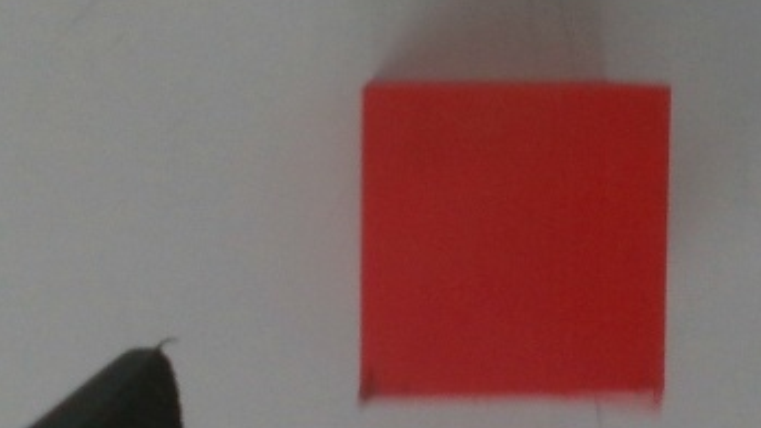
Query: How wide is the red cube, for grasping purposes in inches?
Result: Maybe 1.9 inches.
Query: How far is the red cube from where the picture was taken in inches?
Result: About 5.9 inches from the camera.
